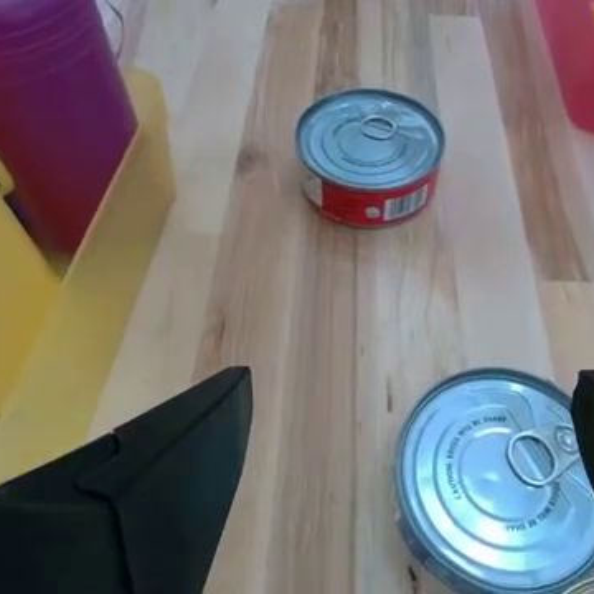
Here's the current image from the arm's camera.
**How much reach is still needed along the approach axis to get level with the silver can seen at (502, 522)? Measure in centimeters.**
5.6 cm

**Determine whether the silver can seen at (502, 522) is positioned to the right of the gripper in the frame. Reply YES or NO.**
YES

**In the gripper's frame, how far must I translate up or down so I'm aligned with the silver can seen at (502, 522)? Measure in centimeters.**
down by 8.8 cm

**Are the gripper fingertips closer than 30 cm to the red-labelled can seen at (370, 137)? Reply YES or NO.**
YES

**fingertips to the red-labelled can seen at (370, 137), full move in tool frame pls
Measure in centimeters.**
left by 0.6 cm, up by 3.4 cm, forward by 22.6 cm

